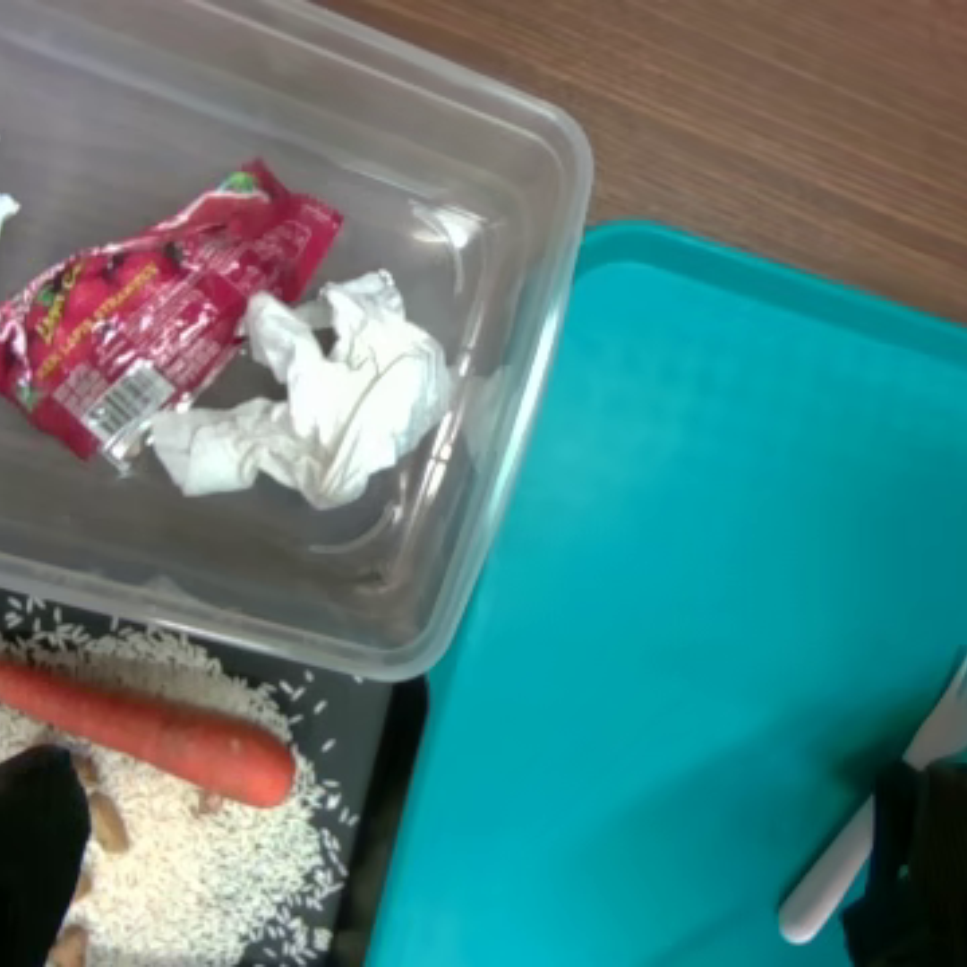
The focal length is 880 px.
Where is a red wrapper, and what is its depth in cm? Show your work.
Pixel: (108, 339)
Edge pixels: (30, 414), (275, 181)
Apparent size = sqrt((275 - 30)^2 + (414 - 181)^2) = 338 px
True size: about 12.2 cm
Distance = focal length * true size / apparent size = 880 * 12.2 / 338 = 31.8 cm
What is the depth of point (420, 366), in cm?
32.6
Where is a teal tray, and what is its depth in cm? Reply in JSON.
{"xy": [825, 474], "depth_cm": 40.1}
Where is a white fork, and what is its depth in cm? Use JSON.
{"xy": [949, 726], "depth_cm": 41.6}
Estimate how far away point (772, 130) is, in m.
0.387
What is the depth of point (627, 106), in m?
0.375
